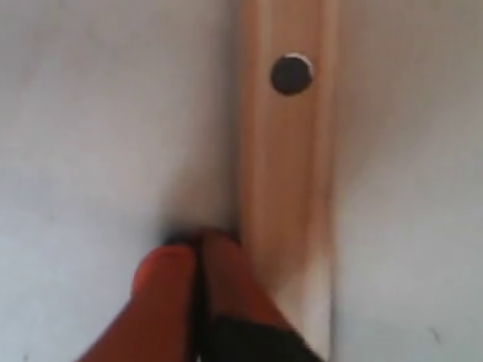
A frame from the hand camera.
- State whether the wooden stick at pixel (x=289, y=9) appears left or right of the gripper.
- The wooden stick at pixel (x=289, y=9)? right.
